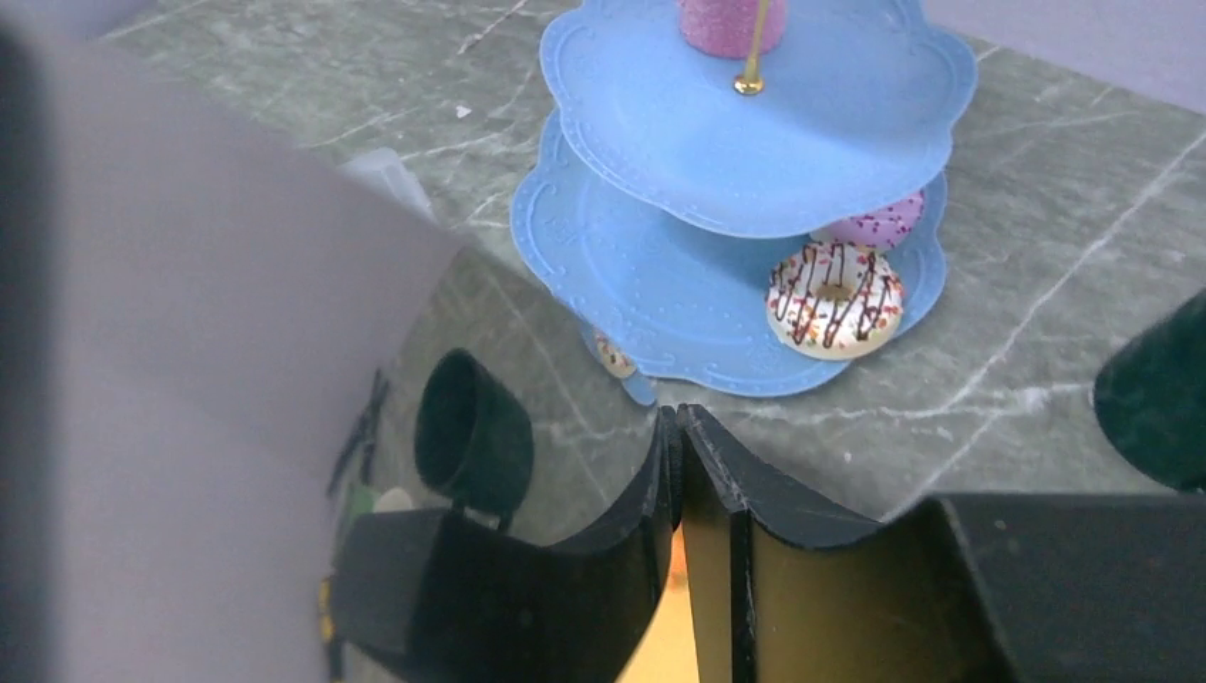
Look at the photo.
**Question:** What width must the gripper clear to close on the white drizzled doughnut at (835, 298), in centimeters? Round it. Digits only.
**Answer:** 7

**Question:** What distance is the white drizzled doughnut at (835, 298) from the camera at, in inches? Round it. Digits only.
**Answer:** 13

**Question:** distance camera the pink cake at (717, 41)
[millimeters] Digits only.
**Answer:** 310

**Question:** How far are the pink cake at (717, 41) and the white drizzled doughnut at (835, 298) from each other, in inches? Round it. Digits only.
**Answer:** 6

